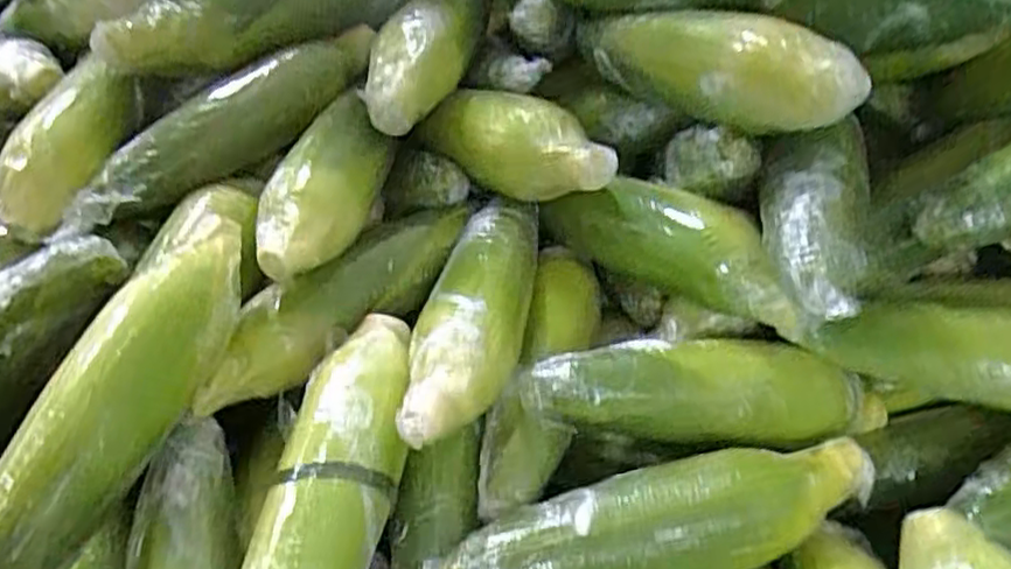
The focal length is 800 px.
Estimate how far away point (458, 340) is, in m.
0.451
